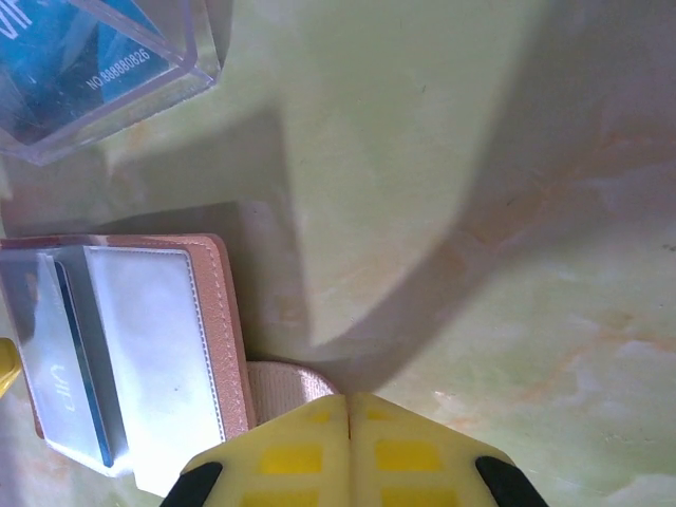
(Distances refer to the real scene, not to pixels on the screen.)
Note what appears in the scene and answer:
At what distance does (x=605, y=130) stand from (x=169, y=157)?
0.380 feet

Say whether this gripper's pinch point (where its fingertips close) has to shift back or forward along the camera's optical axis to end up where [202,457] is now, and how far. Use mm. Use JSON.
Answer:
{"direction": "back", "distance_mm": 27}

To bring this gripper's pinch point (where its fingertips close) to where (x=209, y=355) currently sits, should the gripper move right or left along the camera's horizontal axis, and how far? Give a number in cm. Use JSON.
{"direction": "left", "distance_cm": 3.8}

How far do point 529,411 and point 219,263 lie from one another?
0.275 feet

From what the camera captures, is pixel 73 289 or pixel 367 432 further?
pixel 73 289

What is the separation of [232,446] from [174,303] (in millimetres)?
57

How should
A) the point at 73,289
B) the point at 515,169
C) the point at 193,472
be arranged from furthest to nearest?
the point at 73,289
the point at 515,169
the point at 193,472

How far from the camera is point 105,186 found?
0.15m

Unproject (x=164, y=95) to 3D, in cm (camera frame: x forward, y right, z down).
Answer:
(11.9, -5.1, -4.6)

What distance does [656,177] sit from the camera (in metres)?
0.07

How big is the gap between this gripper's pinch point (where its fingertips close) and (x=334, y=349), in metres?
0.02

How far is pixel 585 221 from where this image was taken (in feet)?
0.25

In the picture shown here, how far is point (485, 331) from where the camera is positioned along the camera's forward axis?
9.2 centimetres

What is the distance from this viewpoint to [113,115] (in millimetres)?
132

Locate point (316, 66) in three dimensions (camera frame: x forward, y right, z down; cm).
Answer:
(9.7, -0.6, -4.5)

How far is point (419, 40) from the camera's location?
0.08m

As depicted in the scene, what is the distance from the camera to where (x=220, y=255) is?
0.11 metres

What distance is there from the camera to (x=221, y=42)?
0.11m

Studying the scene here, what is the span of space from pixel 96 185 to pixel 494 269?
0.463ft

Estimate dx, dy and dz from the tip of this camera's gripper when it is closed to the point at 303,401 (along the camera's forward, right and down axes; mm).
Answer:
(27, -13, 7)

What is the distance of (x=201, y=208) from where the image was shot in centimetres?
12.6

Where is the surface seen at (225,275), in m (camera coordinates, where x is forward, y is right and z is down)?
(0.112, -0.031, 0.006)

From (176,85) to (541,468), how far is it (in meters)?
0.13

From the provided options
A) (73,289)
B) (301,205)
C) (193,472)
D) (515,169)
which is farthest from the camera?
(73,289)

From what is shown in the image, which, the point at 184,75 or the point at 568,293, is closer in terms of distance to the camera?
the point at 568,293

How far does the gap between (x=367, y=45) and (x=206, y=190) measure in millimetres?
63

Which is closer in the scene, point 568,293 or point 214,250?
point 568,293
